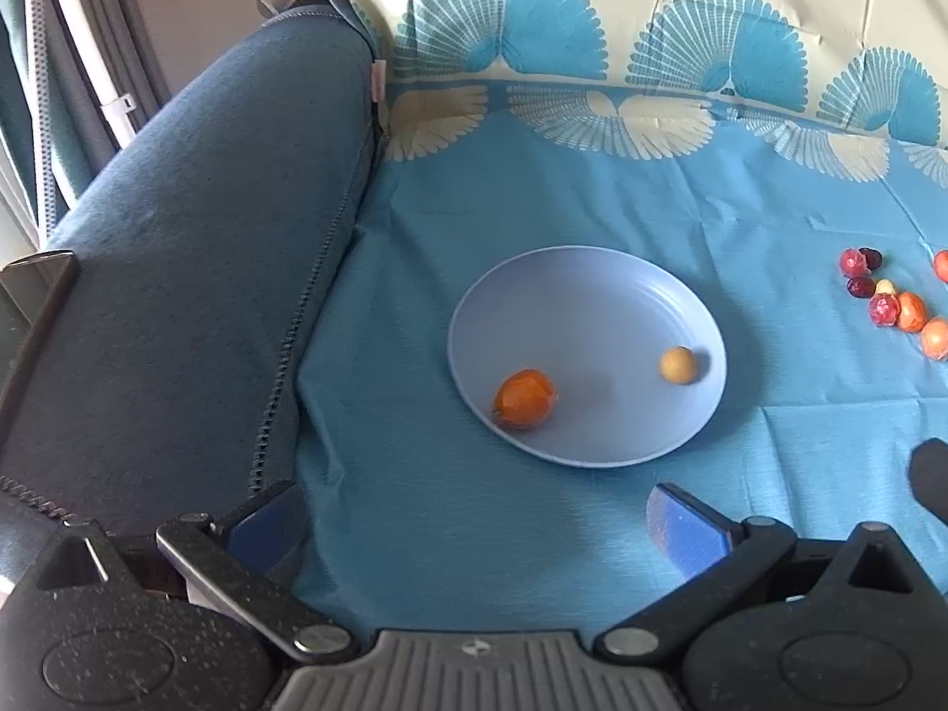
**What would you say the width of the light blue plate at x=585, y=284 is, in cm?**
About 20.0 centimetres.

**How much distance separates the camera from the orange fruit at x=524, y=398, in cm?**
That's 33.2 centimetres.

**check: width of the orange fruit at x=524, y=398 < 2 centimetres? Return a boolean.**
False

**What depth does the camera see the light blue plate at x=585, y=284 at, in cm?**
41.9 centimetres or so.

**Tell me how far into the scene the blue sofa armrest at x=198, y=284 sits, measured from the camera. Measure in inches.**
It's 10.7 inches away.

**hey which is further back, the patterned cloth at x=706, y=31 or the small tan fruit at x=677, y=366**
The patterned cloth is deeper.

